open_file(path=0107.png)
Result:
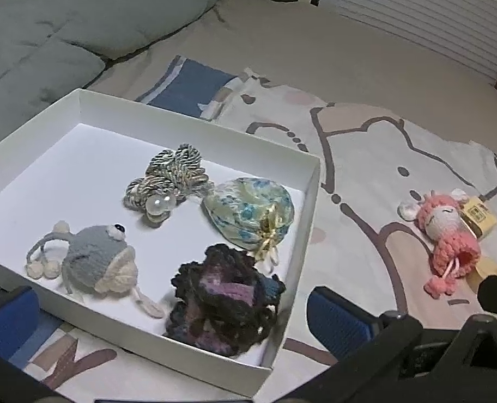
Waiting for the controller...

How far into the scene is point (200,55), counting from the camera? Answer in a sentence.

It's about 71.2 centimetres away.

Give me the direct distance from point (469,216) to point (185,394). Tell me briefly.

About 39.6 centimetres, straight-line.

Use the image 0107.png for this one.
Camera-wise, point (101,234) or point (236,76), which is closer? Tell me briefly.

Closer: point (101,234)

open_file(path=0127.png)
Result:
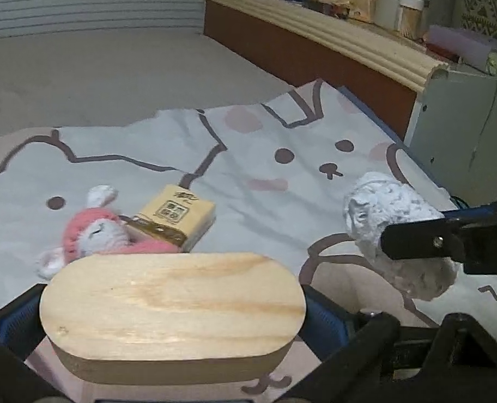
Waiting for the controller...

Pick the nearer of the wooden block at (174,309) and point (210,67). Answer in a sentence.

It's the wooden block at (174,309).

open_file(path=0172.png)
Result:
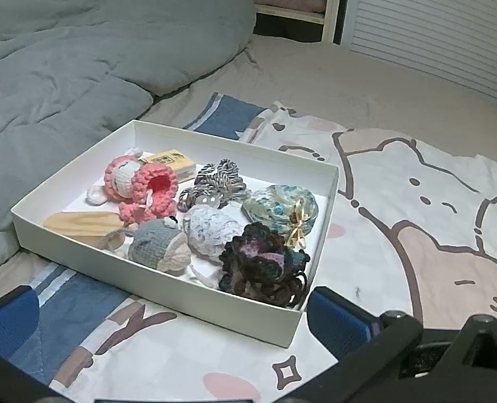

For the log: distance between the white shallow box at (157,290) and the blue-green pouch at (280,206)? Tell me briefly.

roughly 17.7 centimetres

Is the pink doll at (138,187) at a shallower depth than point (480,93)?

Yep

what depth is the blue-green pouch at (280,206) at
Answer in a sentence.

It's 46.0 centimetres away.

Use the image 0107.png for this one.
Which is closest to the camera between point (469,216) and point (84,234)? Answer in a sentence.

Point (84,234) is nearer.

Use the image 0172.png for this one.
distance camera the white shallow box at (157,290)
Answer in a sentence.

It's 34.7 centimetres away.

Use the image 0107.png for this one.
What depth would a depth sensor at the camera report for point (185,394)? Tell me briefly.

Estimated at 26.1 centimetres.

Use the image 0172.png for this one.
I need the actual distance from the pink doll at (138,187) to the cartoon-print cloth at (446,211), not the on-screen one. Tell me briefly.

Straight line: 43.6 centimetres.

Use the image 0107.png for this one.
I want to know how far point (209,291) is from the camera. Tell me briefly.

Around 25.7 centimetres.

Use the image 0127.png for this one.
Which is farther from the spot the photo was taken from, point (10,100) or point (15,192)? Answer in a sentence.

The farther one is point (10,100).

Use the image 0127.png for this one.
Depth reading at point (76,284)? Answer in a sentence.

It's about 11.9 centimetres away.

